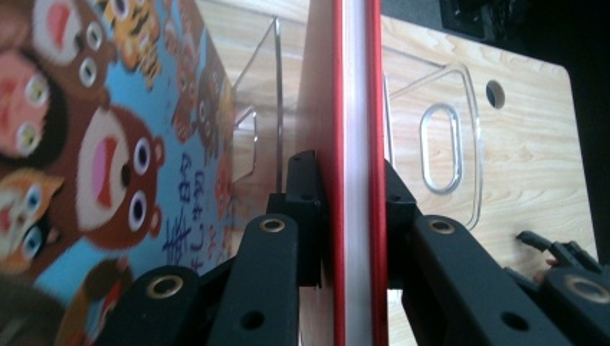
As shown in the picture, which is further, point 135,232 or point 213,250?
point 213,250

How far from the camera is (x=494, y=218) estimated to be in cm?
47.4

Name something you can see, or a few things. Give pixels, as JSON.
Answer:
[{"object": "clear rack", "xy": [439, 144]}]

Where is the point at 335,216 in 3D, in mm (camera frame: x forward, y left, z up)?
(75, -8, -11)

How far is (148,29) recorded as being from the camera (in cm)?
11.6

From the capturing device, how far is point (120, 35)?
0.313 ft

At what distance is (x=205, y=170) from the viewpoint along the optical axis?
7.81 inches

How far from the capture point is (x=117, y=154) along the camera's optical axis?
0.09 metres

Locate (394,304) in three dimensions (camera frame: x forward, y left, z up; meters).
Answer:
(0.371, -0.109, -0.158)

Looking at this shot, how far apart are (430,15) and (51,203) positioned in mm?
1733

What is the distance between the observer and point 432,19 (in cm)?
147.7

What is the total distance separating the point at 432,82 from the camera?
0.28 m

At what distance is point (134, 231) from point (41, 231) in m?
0.04

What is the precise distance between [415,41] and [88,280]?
47.8 cm

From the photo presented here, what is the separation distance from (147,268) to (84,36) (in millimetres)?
77

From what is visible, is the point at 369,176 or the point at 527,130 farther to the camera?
the point at 527,130

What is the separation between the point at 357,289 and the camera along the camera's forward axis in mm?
73

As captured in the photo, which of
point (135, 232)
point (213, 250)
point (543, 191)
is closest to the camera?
point (135, 232)
